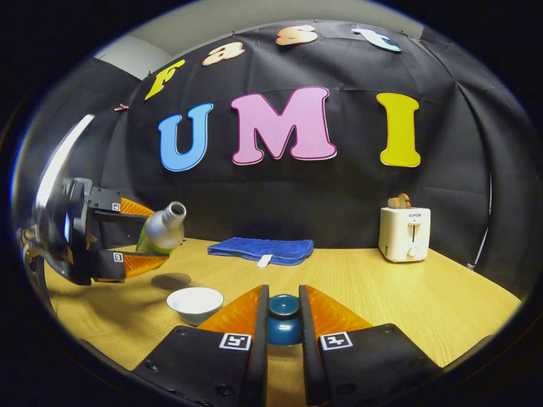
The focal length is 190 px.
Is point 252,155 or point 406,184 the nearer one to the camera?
point 406,184

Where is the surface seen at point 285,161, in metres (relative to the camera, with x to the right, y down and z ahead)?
(0.049, -0.164, 0.614)

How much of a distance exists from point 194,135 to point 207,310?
2.572 ft

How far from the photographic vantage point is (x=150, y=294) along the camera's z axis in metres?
0.270

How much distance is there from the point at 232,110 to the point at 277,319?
0.777 m

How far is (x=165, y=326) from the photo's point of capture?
0.572 ft

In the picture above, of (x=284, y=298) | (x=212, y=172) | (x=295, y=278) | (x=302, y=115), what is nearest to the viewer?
(x=284, y=298)

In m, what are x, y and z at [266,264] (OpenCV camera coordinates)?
(-0.015, 0.196, 0.489)

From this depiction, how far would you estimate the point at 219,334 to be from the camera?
2.43 inches

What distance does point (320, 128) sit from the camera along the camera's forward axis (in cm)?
54.2

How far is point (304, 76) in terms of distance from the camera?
52.8 centimetres

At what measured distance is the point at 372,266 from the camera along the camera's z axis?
1.285ft

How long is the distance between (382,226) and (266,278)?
394 millimetres

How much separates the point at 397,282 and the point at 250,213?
22.28 inches

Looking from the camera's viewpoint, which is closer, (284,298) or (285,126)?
(284,298)

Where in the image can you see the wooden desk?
(428,293)

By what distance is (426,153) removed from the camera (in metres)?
0.411

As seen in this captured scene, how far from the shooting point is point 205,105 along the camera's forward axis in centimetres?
68.3
